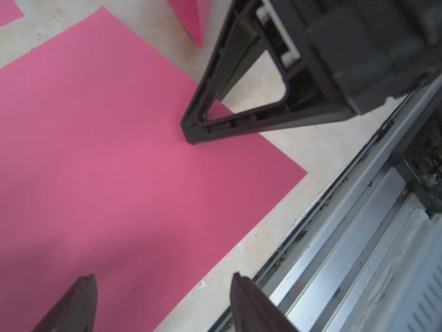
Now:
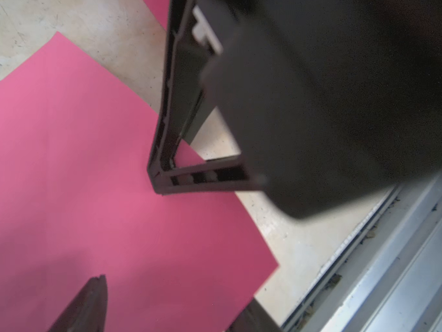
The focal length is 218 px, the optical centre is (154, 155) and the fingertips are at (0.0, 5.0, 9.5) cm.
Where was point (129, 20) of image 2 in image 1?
[153, 12]
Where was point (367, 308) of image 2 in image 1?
[322, 254]
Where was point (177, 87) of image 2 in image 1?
[227, 54]
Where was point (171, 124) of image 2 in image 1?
[215, 82]
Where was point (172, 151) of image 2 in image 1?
[208, 106]
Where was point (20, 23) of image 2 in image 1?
out of view
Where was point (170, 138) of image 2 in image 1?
[210, 94]
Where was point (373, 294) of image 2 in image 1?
[327, 244]
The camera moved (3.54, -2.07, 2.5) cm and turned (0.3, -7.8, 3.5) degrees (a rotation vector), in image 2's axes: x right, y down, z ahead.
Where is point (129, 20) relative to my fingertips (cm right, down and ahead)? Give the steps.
Same point in image 1: (153, 12)
Lens distortion: small
Corrected for the turn = (153, 12) rotated by (-0.3, 7.8, -3.5) degrees = (174, 12)
Disparity in x = 174 - 129 = 45 px
Pixels from centre = 174 - 154 = 20 px
Depth = (focal length * move right - pixels from centre * move ahead) / disparity = (218 * 3.54 - 20 * 2.5) / 45 = (771.72 - 50) / 45 = 721.72 / 45 = 16.0 cm
Right of the camera: about -1.8 cm
Down from the camera: about -9.2 cm
From the fingertips = (right, down, depth) - fingertips = (-1.8, -9.2, 16.0) - (0.0, 5.0, 9.5) = (-1.8, -14.2, 6.5) cm
Is that point where the fingertips would close? no
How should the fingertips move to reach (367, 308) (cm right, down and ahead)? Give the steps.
Same point in image 1: (322, 254)
Lens distortion: small
Corrected for the turn = (322, 254) rotated by (-0.3, 7.8, -3.5) degrees = (383, 256)
Disparity in y = 256 - 308 = -52 px
Pixels from centre = 256 - 155 = 101 px
Depth = (focal length * move down - pixels from centre * move ahead) / disparity = (218 * (-2.07) - 101 * 2.5) / (-52) = (-451.26 - 252.5) / (-52) = -703.76 / (-52) = 13.5 cm
Right of the camera: about 13.2 cm
Down from the camera: about 8.9 cm
From the fingertips = (right, down, depth) - fingertips = (13.2, 8.9, 13.5) - (0.0, 5.0, 9.5) = (13.2, 3.9, 4.0) cm
Is that point where the fingertips would close? no
